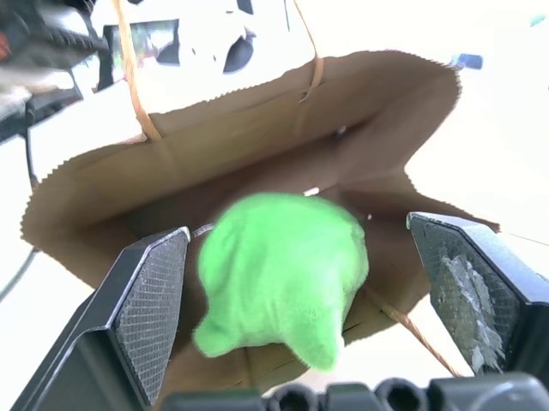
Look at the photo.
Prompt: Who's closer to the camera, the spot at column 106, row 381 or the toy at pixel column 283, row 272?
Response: The spot at column 106, row 381

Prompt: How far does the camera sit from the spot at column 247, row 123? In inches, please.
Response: 6.5 inches

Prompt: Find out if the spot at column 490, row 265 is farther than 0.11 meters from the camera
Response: No

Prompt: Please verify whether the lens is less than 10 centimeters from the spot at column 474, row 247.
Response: Yes

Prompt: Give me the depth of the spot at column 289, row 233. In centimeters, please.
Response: 16.2 centimeters

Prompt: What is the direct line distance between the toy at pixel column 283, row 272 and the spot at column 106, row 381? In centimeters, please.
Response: 9.6 centimeters

